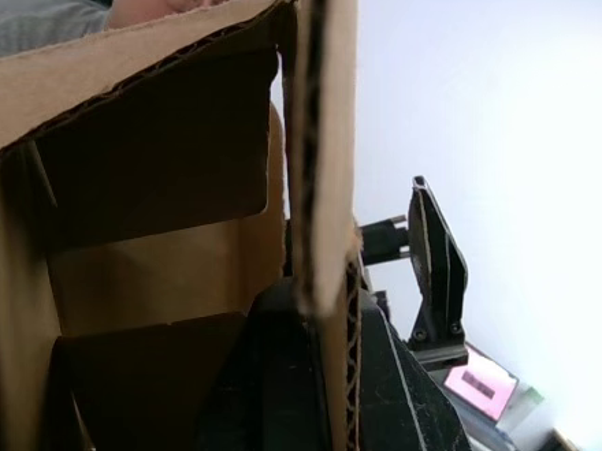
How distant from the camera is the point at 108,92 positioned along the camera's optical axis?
5.3cm

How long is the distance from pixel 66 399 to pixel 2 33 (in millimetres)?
817

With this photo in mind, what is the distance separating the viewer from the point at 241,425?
0.06 m

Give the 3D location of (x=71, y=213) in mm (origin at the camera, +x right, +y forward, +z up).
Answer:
(-52, 118, 3)

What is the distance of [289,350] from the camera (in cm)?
7.0

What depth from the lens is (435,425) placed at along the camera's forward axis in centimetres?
6.5

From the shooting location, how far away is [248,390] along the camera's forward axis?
65 mm

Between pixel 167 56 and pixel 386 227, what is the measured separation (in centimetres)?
21.1

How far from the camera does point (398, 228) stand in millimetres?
258

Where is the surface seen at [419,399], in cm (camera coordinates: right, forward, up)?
(1.5, 6.8, -2.2)

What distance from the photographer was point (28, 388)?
0.319ft

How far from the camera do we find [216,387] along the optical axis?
6.5cm

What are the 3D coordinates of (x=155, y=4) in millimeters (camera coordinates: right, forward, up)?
(-202, 740, 305)

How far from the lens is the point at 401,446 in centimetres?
6.0
